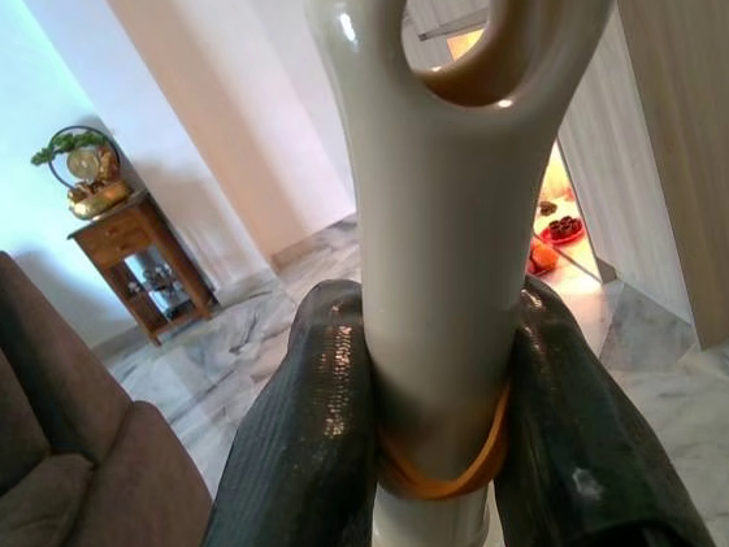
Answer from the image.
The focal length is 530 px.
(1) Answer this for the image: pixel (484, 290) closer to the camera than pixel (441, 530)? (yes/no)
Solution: Yes.
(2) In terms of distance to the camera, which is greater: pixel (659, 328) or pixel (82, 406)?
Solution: Pixel (659, 328).
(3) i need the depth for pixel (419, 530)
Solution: 8.6 centimeters.
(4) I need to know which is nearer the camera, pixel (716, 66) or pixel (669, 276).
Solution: Pixel (716, 66).
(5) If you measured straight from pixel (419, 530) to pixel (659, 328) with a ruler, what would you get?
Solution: 127.9 centimeters.
